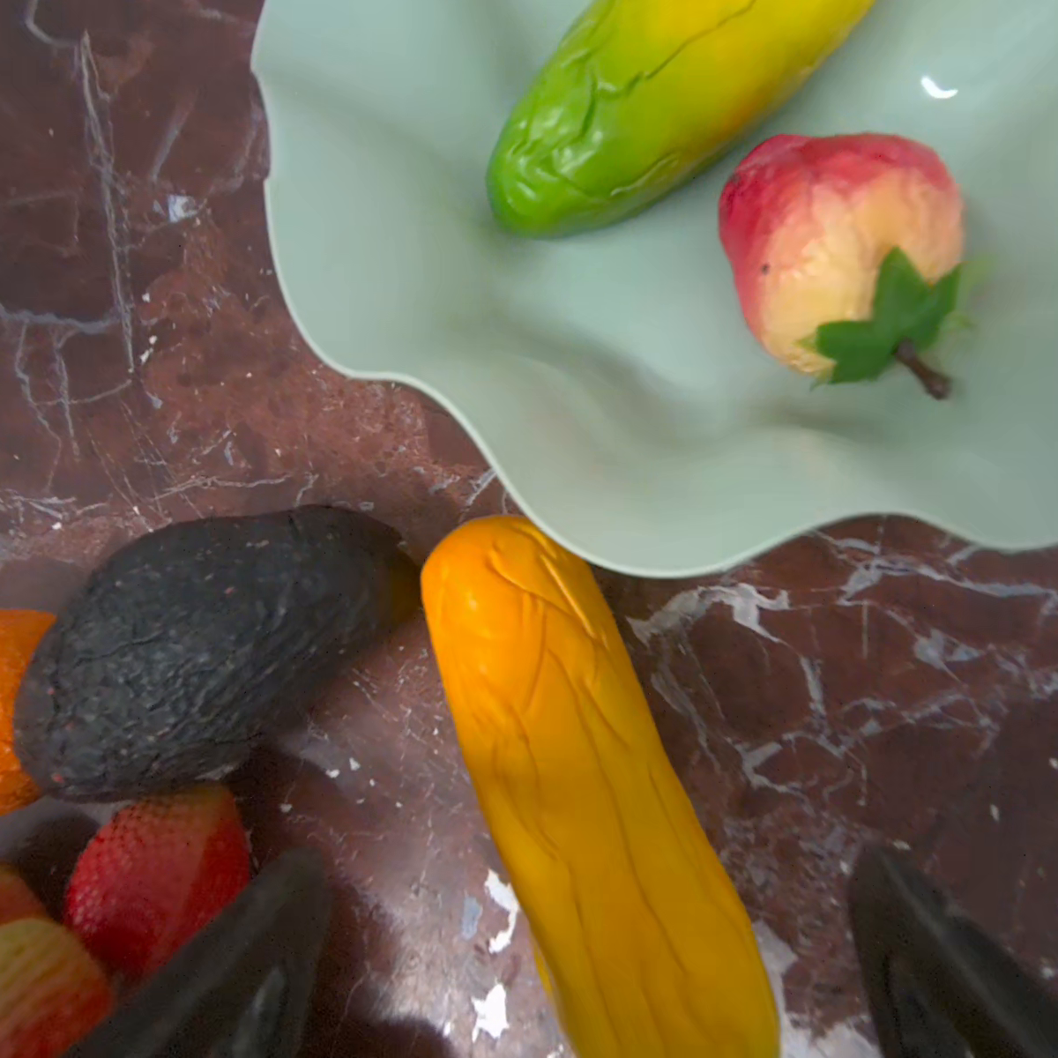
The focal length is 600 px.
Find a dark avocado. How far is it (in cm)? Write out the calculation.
Location: (206, 633)
Edge pixels: (125, 547), (270, 725)
Span in pixels = √((270 − 125)² + (725 − 547)²) = 230 px
Actual span ≈ 4.8 cm
Distance = focal length × actual span / span in pixels = 600 × 4.8 / 230 = 12.5 cm
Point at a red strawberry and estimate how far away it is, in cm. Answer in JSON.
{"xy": [165, 865], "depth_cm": 13.0}
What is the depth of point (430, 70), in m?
0.16
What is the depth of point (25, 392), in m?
0.20
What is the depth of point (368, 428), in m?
0.18
